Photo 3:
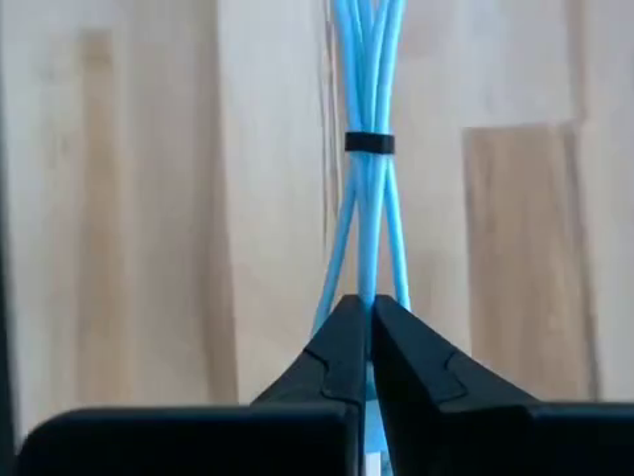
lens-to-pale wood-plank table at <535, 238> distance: 150 millimeters.
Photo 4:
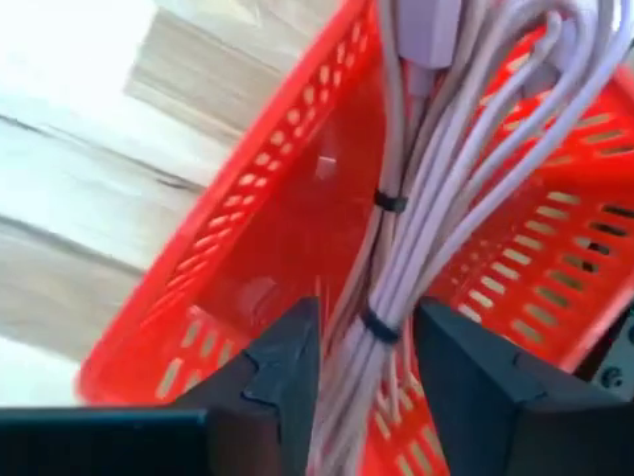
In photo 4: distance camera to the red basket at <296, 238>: 166 millimeters.
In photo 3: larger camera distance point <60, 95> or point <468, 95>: Point <60, 95>.
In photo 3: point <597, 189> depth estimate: 146 millimeters.
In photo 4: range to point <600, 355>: 165 millimeters.
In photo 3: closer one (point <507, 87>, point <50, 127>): Point <507, 87>.
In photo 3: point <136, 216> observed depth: 171 millimeters.
